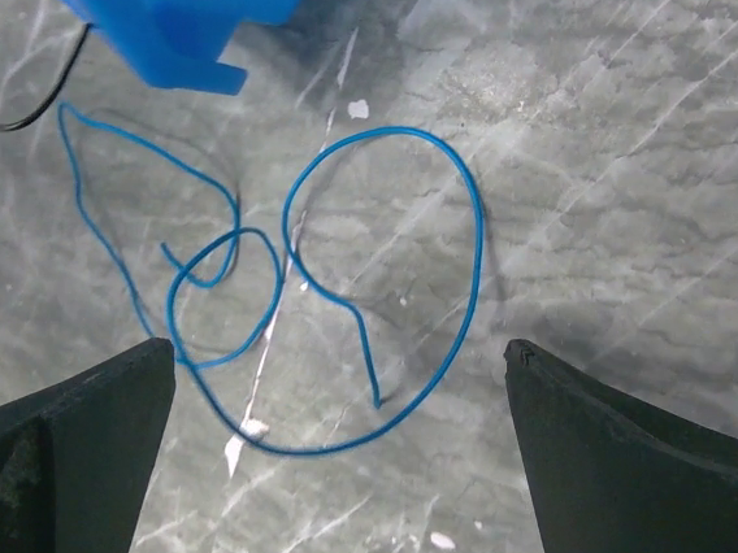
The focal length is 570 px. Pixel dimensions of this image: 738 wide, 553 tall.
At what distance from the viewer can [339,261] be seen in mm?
185

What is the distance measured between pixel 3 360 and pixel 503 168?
27.2 cm

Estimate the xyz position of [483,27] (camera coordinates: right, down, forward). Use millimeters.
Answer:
(31, -67, 152)

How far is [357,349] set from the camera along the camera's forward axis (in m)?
0.19

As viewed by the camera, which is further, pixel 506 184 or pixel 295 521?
pixel 295 521

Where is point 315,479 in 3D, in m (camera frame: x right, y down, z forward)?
(-0.020, 0.075, 0.207)

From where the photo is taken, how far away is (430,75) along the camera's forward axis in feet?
0.53

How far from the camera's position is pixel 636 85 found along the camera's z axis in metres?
0.14

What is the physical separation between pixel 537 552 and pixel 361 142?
137 mm

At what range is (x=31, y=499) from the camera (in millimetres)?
83

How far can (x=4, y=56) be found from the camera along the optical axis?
241 mm

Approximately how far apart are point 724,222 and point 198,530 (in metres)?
0.23

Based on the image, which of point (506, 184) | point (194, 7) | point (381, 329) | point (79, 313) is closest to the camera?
point (194, 7)

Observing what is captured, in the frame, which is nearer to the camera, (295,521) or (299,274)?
(299,274)

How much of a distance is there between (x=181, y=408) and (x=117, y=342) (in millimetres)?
42

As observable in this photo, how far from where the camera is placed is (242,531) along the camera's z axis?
0.753 ft

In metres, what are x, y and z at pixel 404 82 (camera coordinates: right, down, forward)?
(0.010, -0.056, 0.164)

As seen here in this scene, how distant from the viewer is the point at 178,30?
13.3 cm

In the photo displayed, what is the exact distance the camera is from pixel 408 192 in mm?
170

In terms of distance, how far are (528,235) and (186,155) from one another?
126 millimetres

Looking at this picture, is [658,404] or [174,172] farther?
[174,172]

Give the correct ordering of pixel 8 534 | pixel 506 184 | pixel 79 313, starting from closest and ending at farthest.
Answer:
1. pixel 8 534
2. pixel 506 184
3. pixel 79 313

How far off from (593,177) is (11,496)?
14.1 cm
